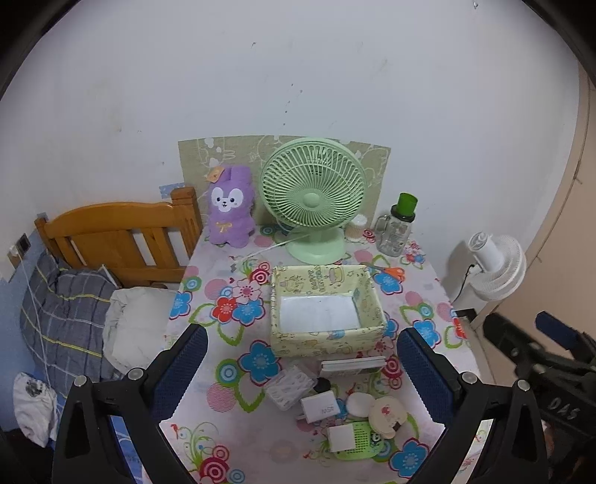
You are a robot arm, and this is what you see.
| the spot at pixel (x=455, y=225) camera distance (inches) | 30.0 |
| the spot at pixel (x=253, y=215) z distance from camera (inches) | 27.4 |
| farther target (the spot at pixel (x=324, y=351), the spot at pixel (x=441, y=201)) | spot at pixel (x=441, y=201) |
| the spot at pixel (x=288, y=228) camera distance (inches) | 27.0 |
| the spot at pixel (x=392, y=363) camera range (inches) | 16.0 |
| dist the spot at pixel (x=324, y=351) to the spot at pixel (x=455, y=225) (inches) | 29.5 |
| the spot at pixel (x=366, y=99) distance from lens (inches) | 18.3 |
